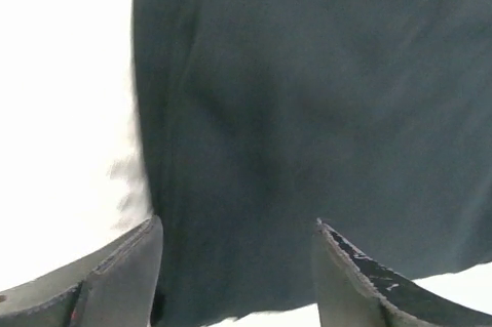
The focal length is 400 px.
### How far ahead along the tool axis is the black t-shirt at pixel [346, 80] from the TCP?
Approximately 11.9 cm.

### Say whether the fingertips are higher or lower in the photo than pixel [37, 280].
Higher.

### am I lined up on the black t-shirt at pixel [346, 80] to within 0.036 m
No.

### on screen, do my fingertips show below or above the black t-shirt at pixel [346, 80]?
Below.

